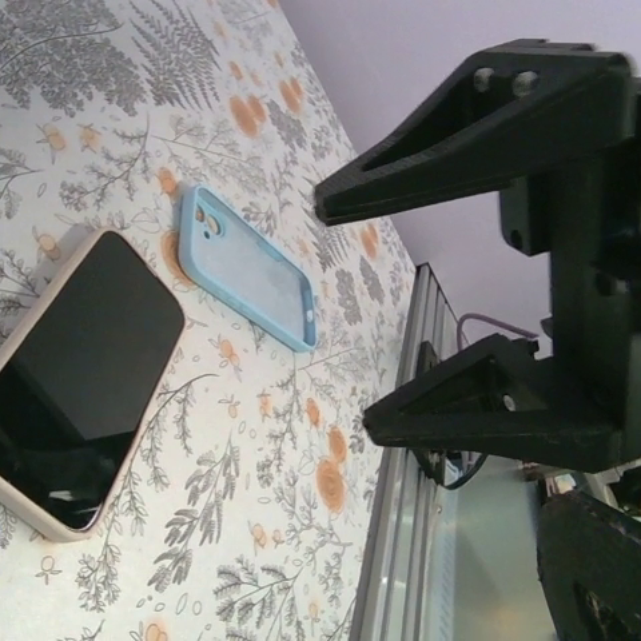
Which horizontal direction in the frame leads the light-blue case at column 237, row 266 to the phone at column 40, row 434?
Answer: left
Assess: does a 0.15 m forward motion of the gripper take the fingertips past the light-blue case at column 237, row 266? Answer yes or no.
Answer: no
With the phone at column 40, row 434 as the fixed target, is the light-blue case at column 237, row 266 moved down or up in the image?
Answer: down
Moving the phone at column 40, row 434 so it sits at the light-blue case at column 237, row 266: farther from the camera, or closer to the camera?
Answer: farther
